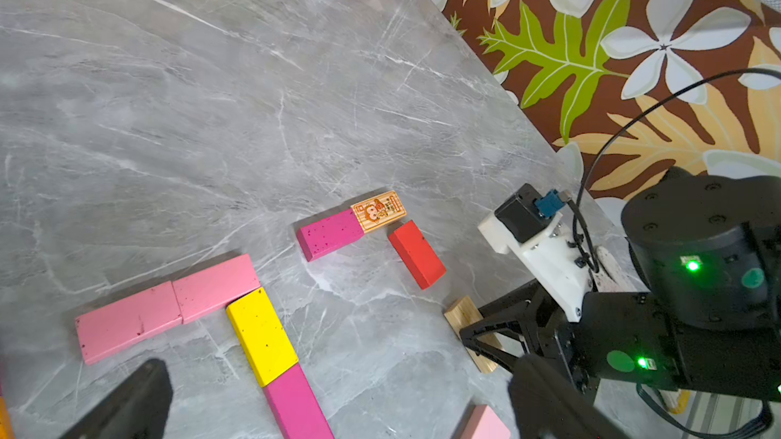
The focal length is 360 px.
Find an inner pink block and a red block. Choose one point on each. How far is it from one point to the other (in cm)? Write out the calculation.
Inner pink block: at (135, 318), depth ≈ 24.9 cm
Red block: at (422, 262), depth ≈ 36.4 cm
Offset across the image ≈ 22.4 cm
Depth offset = 36.4 - 24.9 = 11.5 cm
Total distance = √(offset across the image² + depth offset²) = √(22.4² + 11.5²) = 25.2 cm
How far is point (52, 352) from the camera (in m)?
0.235
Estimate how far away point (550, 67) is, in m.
0.613
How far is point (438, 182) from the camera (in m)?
0.450
